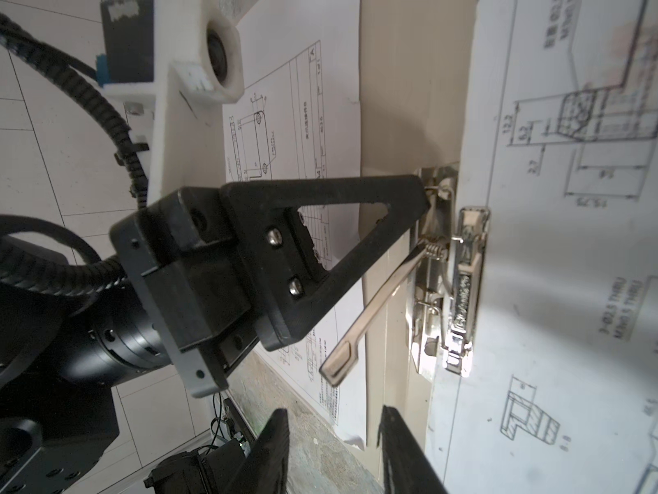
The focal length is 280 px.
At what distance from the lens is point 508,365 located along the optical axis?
0.372 ft

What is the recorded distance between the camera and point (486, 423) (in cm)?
12.5

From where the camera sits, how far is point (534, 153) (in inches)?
3.76

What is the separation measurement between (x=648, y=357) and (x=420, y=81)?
4.81 inches

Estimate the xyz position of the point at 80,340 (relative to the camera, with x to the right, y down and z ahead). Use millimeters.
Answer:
(-132, 47, 148)

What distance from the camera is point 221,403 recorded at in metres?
0.566

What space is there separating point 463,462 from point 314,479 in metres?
0.219

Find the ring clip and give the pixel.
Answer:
(464, 290)

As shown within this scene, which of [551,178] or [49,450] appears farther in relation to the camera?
[49,450]

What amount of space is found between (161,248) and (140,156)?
7.1 cm

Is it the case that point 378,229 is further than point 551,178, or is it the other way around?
point 378,229

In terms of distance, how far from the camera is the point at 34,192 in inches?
18.58

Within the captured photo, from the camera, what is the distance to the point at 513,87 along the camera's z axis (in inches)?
3.84

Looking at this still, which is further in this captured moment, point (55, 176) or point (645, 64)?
point (55, 176)

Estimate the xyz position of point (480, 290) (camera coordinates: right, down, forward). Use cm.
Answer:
(6.6, 1.8, 11.8)

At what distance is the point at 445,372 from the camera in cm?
13.8

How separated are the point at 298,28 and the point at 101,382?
23.3cm

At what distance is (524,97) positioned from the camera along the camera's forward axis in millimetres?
96

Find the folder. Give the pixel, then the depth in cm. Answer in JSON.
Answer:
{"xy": [415, 85], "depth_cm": 12.6}
